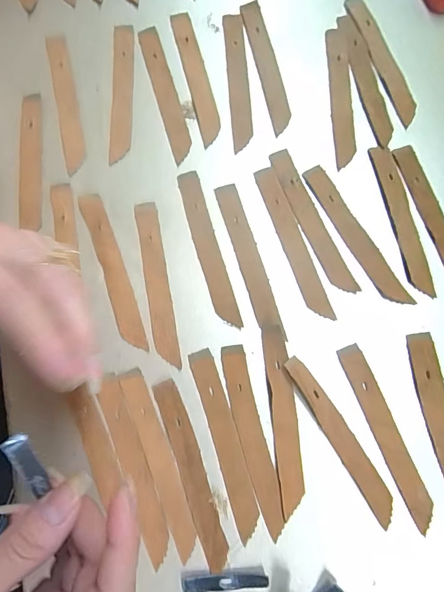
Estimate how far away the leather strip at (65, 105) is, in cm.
30.4
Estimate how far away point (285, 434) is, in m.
0.246
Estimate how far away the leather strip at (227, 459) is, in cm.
25.2
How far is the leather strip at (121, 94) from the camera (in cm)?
30.8
